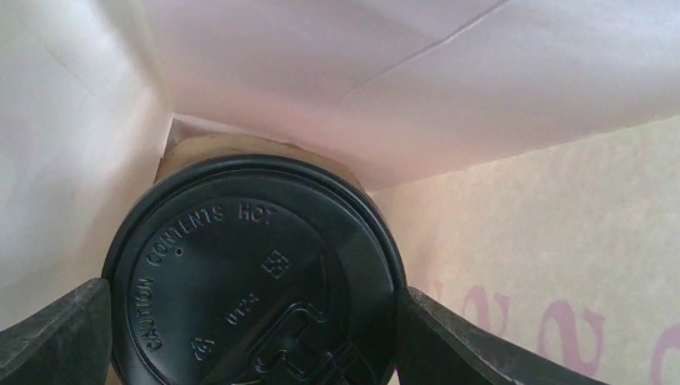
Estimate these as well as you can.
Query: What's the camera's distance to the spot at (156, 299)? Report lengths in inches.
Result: That's 5.3 inches.
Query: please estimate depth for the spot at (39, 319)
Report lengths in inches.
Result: That's 4.1 inches.
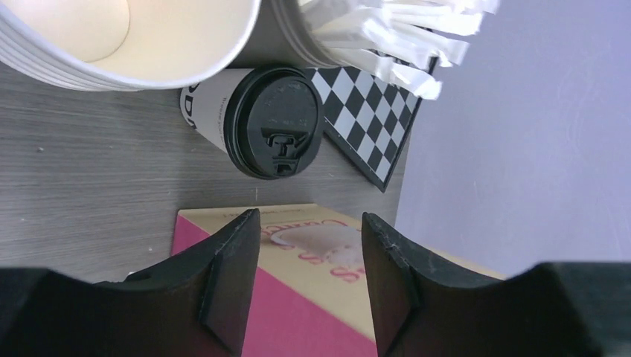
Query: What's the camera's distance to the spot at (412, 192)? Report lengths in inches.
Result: That's 27.3 inches.
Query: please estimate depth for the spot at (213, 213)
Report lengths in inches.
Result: That's 13.2 inches.
